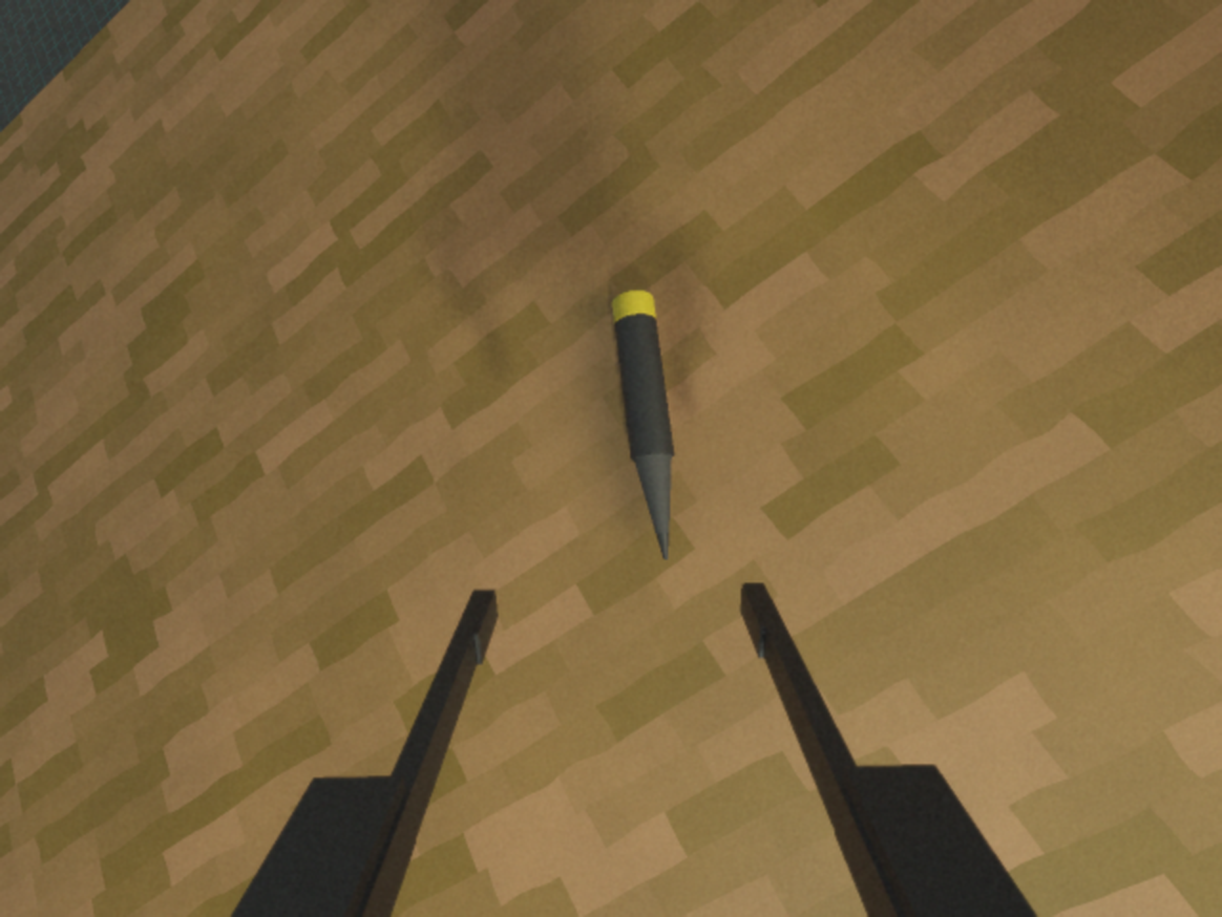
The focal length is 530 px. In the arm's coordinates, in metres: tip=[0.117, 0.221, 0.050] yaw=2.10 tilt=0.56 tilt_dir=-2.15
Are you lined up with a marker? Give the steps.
Marker: at (646, 404)
Where the gripper would land: (666, 582)
Gap right in the image ≈ -0.002 m
Gap up in the image ≈ 0.070 m
Image right, in the arm's axes = (cos(yaw), sin(yaw)) = (cos(2.10), sin(2.10)) = (-0.505, 0.863)
Image up, in the arm's axes = (-sin(yaw), cos(yaw)) = (-0.863, -0.505)
Move = gap right × image right + gap up × image up = -0.002 × (-0.505, 0.863) + 0.070 × (-0.863, -0.505) = (-0.059, -0.037) m
Target = tip + move = (0.117, 0.221) + (-0.059, -0.037) = (0.058, 0.184) m
Length of the move = √((-0.059)² + (-0.037)²) = 0.070 m
Lined up (within 0.02 m)? 0.070 ≥ 0.02, so no
